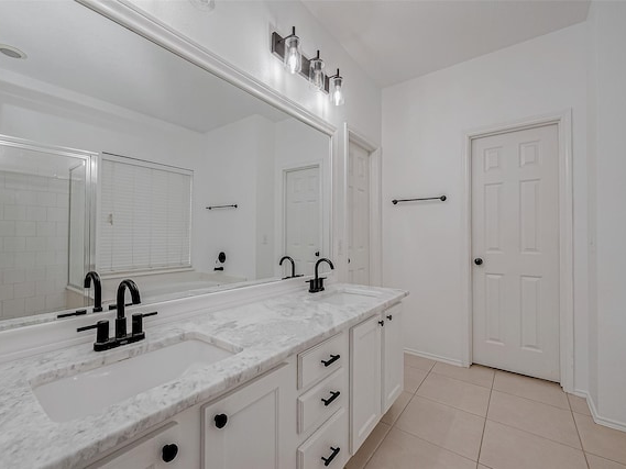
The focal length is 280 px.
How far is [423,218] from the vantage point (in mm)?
2864

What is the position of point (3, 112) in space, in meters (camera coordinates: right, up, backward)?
(-0.91, 0.36, -0.80)

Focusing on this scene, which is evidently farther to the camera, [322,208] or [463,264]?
[463,264]

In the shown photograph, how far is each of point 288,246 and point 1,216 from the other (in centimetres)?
132

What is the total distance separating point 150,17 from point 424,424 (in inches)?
101

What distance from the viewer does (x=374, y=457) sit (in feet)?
5.10

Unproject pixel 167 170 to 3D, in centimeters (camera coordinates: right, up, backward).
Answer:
(-64, 28, -122)

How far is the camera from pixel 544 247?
7.88 ft

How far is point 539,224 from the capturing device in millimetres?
2420

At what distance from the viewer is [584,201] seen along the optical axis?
2170 mm

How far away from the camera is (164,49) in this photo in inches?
46.3

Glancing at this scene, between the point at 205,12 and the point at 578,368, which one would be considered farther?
the point at 578,368

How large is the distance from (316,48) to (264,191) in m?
1.18

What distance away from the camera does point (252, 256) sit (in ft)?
5.32

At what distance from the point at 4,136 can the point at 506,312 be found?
3.30 metres

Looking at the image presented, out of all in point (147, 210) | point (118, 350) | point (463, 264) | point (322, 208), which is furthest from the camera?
point (463, 264)

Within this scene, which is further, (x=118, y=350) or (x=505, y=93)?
(x=505, y=93)

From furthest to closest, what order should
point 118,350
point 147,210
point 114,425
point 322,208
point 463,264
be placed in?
point 463,264, point 322,208, point 147,210, point 118,350, point 114,425

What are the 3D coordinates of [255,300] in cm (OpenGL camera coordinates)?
(-32, -37, -158)

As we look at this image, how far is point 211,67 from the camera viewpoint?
1334 millimetres

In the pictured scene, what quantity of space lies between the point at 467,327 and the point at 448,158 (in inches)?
62.4

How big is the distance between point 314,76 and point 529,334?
2.71m

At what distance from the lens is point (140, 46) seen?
111 cm
